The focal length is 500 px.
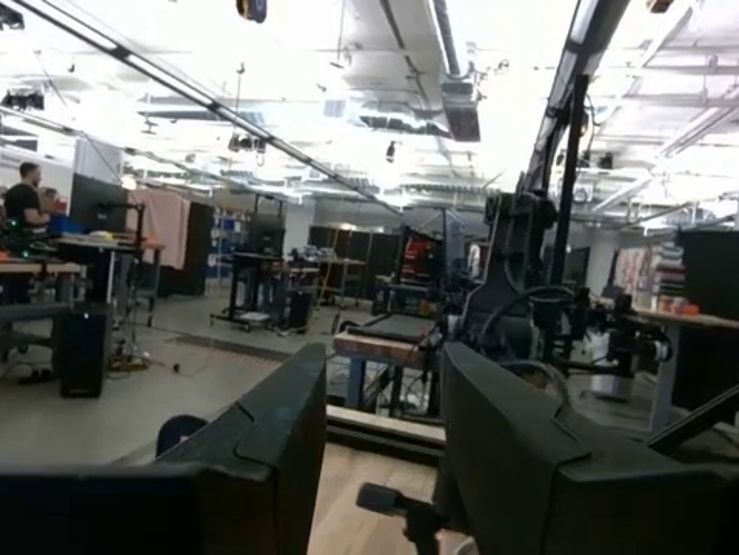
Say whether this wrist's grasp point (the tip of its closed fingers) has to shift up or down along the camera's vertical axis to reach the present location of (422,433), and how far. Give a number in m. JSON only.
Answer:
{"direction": "down", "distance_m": 0.251}

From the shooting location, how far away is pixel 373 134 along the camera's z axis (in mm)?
5806

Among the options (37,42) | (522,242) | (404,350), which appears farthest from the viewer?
(37,42)

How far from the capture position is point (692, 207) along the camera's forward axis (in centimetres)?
525.8

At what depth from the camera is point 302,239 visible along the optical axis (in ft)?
19.911

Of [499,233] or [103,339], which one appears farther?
[103,339]

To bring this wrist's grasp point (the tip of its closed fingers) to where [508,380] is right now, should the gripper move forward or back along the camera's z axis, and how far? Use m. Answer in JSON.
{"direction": "back", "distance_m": 0.023}

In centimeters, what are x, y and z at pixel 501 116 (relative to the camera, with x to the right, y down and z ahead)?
(132.2, -162.2, 510.4)

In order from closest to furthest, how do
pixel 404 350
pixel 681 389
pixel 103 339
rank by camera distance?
pixel 404 350, pixel 103 339, pixel 681 389

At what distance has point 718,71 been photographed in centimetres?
418.9

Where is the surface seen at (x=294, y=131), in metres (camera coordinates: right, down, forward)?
(-0.875, -1.698, 5.799)

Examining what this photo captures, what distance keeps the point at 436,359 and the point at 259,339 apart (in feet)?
13.163

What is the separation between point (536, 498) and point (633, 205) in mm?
6074

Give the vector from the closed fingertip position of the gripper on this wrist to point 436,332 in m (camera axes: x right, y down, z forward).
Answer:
(0.261, 0.198, 1.898)

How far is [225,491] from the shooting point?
3.7 cm

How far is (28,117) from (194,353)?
9.480 ft

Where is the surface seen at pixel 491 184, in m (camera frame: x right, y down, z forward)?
(1.401, -1.071, 5.826)

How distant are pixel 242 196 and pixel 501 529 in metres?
6.161

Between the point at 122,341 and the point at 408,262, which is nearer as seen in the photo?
the point at 408,262

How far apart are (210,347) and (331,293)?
1.620 metres

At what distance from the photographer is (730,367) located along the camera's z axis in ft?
11.975

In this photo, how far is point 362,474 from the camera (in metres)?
0.708

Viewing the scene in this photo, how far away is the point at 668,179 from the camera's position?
5.320 metres

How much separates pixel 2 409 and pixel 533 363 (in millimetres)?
3507

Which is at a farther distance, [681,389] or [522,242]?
[681,389]

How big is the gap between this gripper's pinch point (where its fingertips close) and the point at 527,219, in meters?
0.508

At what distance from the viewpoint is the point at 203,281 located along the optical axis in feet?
19.923
